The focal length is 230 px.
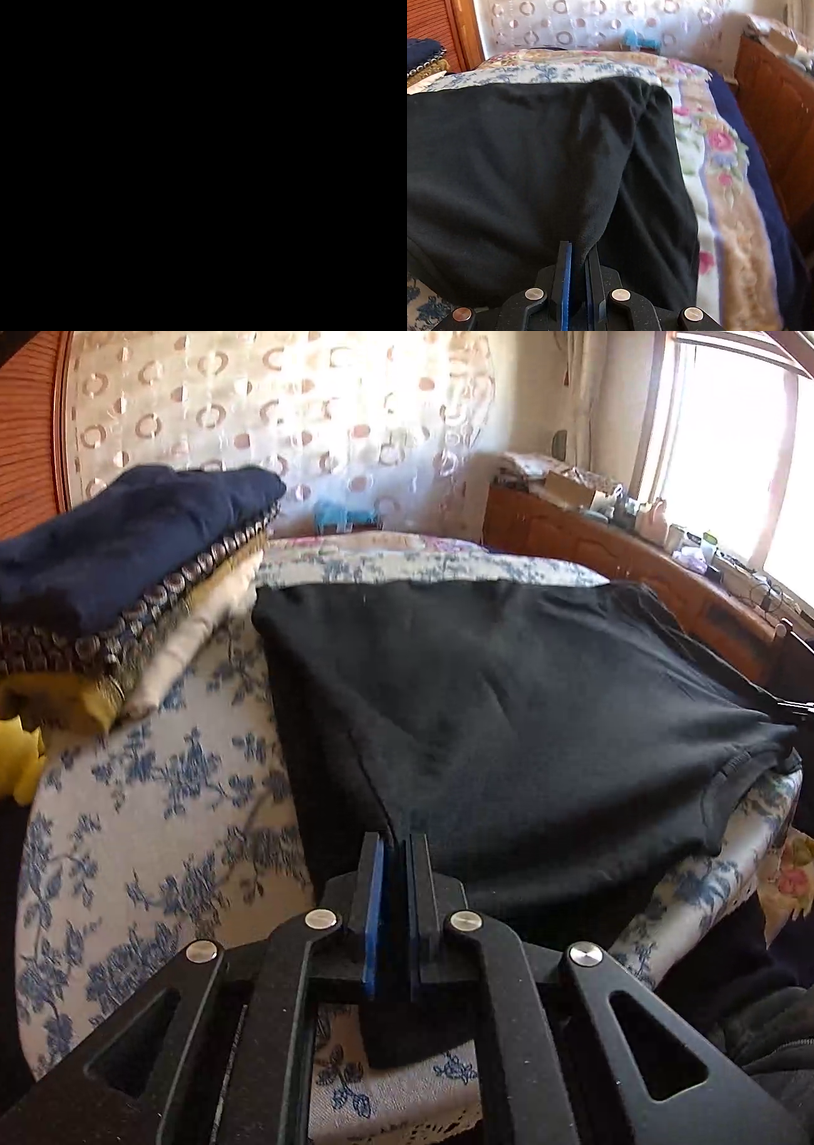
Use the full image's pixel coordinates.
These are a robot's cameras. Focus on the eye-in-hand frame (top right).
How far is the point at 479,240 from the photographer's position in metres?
0.141

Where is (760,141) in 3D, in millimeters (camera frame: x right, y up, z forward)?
(932, 179, 1280)

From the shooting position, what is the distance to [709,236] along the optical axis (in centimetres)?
42.3

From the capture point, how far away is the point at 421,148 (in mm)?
213

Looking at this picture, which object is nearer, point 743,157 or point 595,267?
point 595,267

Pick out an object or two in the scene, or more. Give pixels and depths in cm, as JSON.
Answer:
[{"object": "flowered blanket", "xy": [724, 174], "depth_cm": 56.4}, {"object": "black garment", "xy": [489, 166], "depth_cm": 19.7}]

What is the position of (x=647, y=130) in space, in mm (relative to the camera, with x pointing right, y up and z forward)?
(39, 36, 246)

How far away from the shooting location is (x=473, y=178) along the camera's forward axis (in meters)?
0.182

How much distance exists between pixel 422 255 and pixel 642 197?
0.169m

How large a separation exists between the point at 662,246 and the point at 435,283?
15.9 cm

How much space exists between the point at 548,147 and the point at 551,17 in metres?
1.906

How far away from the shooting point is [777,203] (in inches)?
20.28

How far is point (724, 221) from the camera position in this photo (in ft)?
1.490

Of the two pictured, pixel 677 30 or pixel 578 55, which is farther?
pixel 677 30

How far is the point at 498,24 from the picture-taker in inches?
67.09

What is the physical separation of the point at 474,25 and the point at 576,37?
3.079ft

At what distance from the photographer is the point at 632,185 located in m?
0.192

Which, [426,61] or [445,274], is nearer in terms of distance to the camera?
[445,274]
